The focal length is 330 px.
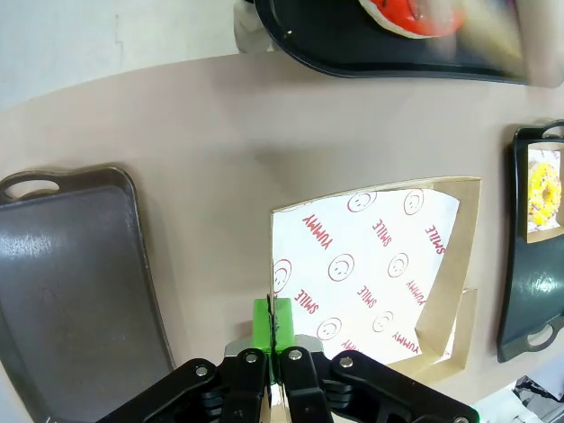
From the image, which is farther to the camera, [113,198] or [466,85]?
[466,85]

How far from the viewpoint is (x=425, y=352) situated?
0.214 m

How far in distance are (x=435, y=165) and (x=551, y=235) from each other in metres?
0.262

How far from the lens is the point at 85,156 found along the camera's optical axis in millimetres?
319

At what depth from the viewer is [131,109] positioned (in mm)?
322

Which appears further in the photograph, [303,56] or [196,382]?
[303,56]

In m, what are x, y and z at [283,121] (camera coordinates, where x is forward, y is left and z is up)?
(0.351, -0.002, 0.100)

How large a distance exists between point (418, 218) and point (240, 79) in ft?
0.820

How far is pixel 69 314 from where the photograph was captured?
1.092 feet

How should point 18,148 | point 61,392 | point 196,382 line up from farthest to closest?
point 61,392 → point 18,148 → point 196,382

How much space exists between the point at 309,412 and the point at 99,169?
319mm

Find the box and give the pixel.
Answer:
(374,265)

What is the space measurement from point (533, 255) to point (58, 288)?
0.689 m

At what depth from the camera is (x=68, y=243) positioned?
0.325m

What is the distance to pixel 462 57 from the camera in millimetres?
357

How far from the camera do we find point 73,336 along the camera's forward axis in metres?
0.336

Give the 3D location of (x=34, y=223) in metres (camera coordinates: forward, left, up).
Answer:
(0.314, 0.298, -0.013)

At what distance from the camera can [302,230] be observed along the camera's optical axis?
0.154 meters
